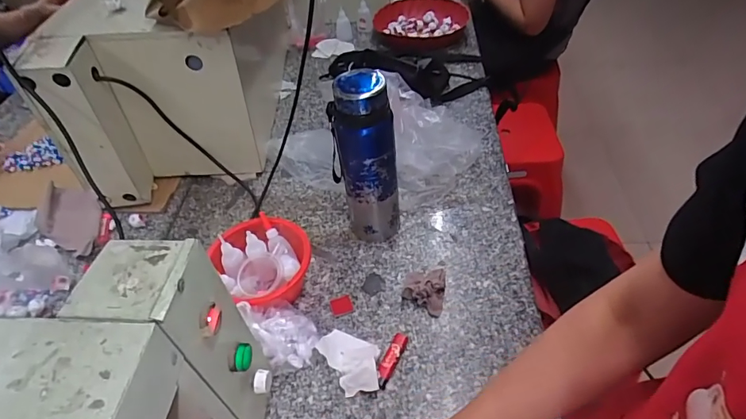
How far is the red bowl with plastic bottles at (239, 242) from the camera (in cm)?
66.5
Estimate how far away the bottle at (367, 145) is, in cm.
66.0
